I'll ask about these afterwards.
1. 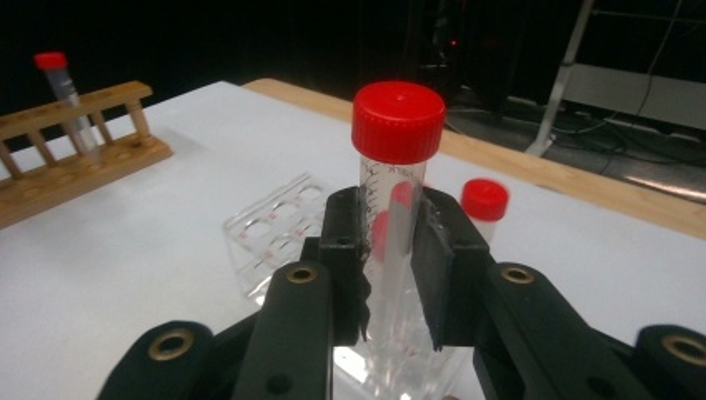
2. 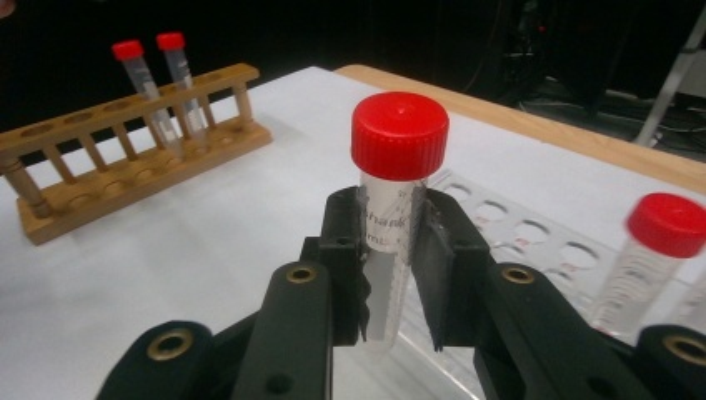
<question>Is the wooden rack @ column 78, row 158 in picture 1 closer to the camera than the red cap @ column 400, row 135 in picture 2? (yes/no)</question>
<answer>no</answer>
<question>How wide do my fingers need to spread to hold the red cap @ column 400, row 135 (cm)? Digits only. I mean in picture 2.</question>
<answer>1.6</answer>
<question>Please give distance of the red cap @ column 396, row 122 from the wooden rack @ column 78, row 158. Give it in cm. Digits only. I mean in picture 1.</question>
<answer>47.1</answer>
